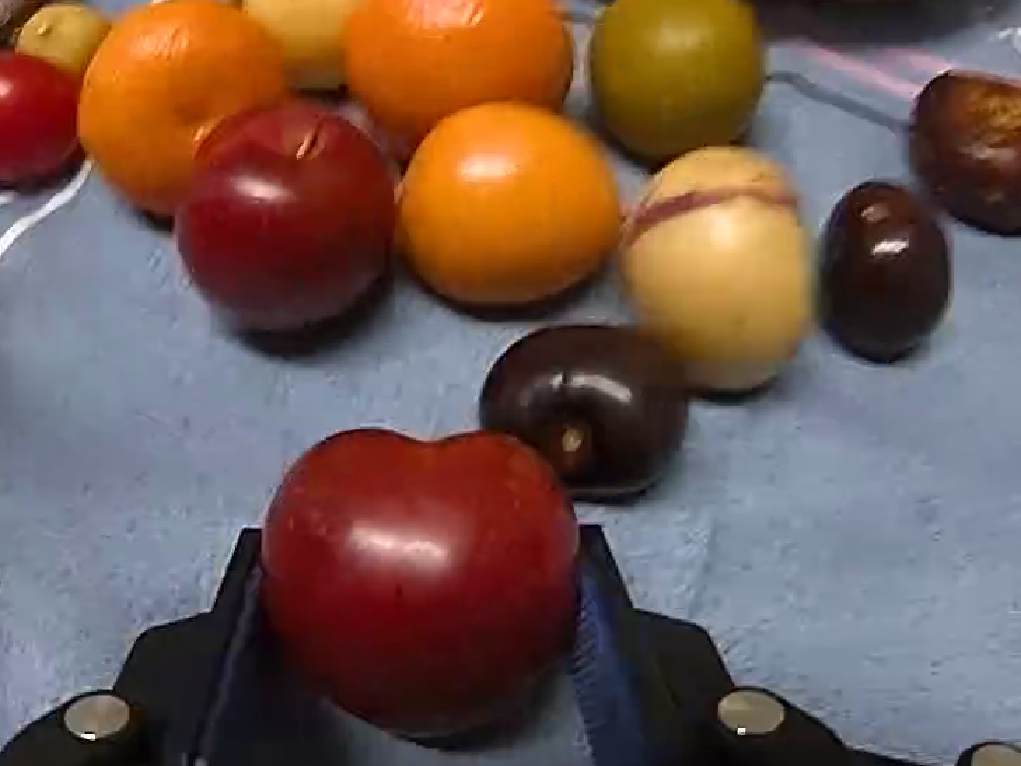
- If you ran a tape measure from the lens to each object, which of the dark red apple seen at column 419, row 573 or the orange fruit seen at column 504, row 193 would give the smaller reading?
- the dark red apple
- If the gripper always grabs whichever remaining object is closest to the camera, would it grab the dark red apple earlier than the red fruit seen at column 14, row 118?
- yes
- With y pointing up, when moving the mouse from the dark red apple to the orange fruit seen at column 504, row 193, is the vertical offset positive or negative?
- positive
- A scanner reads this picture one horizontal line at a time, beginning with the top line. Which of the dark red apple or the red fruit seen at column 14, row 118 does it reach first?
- the red fruit
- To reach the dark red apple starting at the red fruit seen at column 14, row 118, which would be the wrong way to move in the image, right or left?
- left
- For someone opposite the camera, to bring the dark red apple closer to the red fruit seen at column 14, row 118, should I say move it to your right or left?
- right
